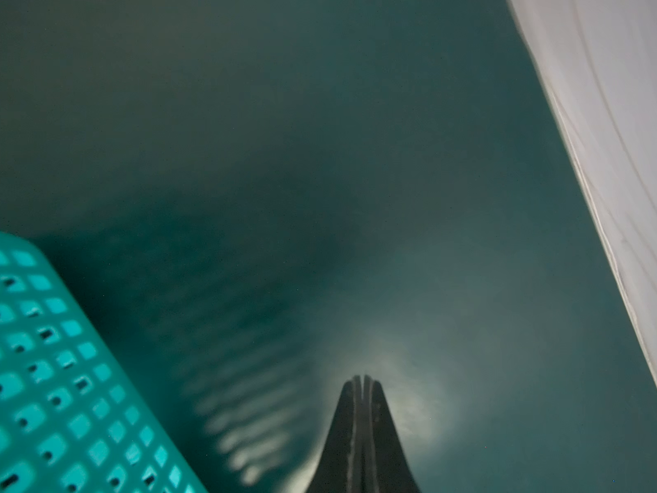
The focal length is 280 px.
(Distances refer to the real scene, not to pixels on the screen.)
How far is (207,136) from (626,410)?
29.6 centimetres

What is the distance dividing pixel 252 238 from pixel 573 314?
7.74 inches

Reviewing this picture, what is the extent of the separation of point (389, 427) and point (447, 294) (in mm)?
96

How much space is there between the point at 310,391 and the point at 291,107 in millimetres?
143

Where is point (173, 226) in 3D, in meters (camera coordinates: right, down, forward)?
(-0.078, -0.010, 0.147)

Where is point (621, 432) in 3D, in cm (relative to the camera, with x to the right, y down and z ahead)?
(18.9, 11.2, 16.3)

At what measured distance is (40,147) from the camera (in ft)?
0.471

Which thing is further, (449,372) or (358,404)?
(449,372)

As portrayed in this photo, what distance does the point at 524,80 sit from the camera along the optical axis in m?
0.155

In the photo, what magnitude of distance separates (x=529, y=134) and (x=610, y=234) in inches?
3.15

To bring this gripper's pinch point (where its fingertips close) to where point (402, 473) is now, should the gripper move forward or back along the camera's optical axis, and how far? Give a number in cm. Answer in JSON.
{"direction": "back", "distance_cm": 3.1}

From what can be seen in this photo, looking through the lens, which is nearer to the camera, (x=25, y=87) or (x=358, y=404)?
(x=358, y=404)

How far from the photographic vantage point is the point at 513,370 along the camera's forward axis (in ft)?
0.519

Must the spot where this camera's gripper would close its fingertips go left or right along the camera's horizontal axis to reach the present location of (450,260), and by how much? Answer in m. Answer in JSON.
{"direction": "right", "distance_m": 0.063}

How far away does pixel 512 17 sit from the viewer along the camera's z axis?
15.4 cm

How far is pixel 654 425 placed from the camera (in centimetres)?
16.5

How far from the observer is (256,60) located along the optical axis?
14.7 centimetres

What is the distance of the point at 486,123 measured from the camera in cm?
15.4

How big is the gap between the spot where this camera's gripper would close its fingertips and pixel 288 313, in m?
0.064

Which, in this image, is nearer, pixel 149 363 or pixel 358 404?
pixel 358 404

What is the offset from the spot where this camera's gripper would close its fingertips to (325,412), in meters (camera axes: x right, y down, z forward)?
(-0.010, 0.035, 0.057)

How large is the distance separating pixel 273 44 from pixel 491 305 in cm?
18.2

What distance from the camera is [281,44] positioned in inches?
5.81

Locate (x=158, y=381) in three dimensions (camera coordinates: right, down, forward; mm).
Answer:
(-86, 64, 148)

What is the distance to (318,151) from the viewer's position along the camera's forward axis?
0.492ft
